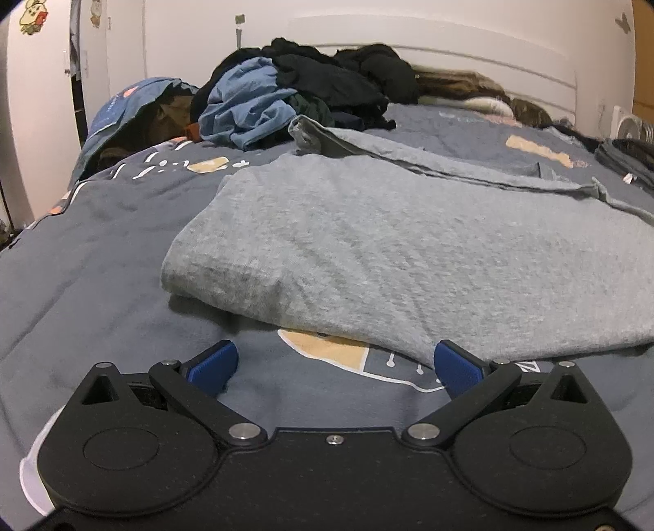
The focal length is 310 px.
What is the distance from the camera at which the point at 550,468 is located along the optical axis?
0.129 ft

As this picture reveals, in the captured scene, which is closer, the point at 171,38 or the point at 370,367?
the point at 370,367

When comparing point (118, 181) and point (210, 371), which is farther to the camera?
point (118, 181)

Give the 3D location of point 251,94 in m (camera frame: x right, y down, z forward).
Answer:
(-0.144, -0.306, 0.459)

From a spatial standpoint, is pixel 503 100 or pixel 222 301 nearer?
pixel 222 301

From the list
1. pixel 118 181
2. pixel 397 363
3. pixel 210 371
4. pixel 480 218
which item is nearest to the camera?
pixel 210 371

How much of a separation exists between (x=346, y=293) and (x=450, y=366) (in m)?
0.06

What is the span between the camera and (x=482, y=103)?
107.8 centimetres

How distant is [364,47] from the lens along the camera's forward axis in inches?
44.29

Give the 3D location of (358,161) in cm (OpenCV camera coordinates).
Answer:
(2.3, -10.7, 28.9)

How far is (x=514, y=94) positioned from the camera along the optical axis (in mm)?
1211

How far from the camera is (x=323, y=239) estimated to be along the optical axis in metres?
0.17

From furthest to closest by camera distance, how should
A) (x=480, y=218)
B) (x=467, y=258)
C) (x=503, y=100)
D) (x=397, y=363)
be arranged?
(x=503, y=100), (x=480, y=218), (x=467, y=258), (x=397, y=363)

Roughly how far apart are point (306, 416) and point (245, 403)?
0.081 feet

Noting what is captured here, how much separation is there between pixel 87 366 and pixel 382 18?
5.713ft

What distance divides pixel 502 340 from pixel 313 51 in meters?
0.68

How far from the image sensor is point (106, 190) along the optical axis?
32.1 centimetres

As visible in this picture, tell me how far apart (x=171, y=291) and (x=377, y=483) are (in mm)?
144

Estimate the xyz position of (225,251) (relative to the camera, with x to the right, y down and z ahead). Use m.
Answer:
(-0.055, -0.010, 0.149)

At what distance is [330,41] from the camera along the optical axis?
4.176 feet

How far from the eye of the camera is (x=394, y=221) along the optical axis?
190 millimetres

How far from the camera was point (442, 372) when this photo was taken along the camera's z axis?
0.12 m

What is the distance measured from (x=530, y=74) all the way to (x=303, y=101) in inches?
58.29
